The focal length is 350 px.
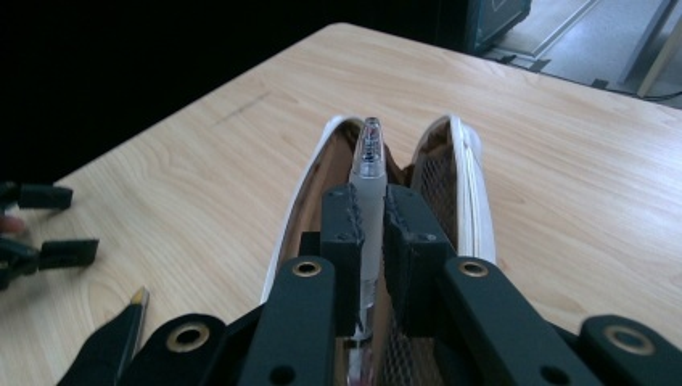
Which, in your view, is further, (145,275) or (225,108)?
(225,108)

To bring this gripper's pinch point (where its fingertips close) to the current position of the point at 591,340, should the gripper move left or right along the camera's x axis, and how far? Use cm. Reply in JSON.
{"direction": "right", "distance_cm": 3.0}

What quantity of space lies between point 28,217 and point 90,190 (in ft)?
0.212

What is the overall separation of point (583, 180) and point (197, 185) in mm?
352

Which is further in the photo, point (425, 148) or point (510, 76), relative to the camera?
point (510, 76)

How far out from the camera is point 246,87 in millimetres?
473

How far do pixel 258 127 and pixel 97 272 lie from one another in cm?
21.3

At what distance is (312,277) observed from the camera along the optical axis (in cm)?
6.7

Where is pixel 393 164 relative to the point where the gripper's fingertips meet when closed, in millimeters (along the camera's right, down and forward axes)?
(30, -27, 147)

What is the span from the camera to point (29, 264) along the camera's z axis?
0.852 feet

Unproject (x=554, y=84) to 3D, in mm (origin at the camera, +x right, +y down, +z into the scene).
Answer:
(233, -118, 379)

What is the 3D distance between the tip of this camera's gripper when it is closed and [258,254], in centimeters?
19.5

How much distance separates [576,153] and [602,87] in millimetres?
1347

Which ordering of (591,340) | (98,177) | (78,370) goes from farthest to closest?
(98,177) > (78,370) > (591,340)

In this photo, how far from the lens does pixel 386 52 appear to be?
481mm

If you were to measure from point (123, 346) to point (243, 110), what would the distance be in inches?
11.38

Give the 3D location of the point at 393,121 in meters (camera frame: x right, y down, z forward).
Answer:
(0.057, -0.077, 0.377)

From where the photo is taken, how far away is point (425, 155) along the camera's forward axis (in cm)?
25.0

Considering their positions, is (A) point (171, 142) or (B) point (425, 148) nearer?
(B) point (425, 148)

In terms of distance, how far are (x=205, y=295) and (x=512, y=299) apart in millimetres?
253

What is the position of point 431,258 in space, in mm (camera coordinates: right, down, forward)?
(20, 14, 75)

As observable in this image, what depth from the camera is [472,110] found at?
370mm

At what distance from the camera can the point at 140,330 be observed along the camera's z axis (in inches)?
9.93

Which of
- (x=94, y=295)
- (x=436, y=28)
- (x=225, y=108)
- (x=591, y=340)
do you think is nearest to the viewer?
(x=591, y=340)

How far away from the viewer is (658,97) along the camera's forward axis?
1.228 meters

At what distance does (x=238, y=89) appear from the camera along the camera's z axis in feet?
1.547

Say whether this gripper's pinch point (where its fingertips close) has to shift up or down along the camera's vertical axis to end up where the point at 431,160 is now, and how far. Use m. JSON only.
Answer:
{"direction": "up", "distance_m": 0.028}
